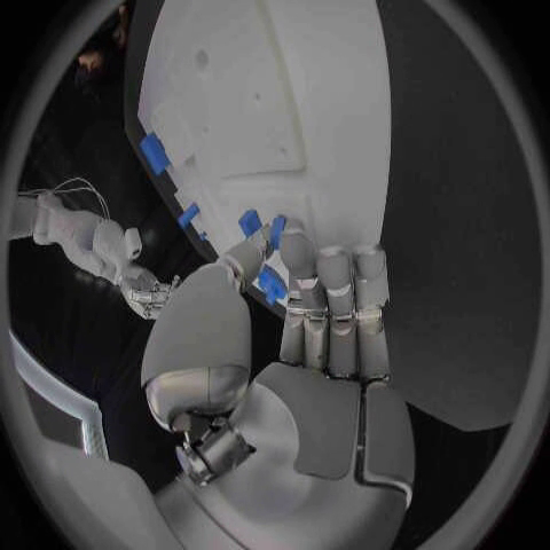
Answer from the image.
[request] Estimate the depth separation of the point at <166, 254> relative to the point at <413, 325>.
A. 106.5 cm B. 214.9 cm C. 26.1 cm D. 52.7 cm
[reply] A.
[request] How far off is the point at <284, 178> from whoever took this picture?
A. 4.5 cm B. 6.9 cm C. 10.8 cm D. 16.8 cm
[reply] C.
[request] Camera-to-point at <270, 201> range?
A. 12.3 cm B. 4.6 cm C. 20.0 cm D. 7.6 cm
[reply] A.
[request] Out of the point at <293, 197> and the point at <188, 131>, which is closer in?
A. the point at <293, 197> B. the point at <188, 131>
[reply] A.
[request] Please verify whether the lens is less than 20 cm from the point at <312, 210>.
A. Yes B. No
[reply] A.
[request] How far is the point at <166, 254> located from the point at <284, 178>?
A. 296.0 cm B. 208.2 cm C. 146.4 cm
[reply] C.
